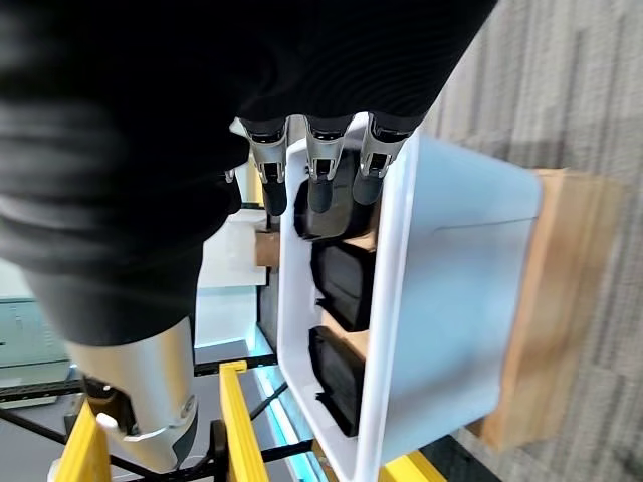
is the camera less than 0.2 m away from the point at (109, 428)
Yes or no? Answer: Yes
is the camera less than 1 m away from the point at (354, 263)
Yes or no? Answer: Yes
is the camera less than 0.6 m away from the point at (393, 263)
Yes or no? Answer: Yes
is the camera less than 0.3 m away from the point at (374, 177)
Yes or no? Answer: Yes
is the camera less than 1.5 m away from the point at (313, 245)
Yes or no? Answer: Yes
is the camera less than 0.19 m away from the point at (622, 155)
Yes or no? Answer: No
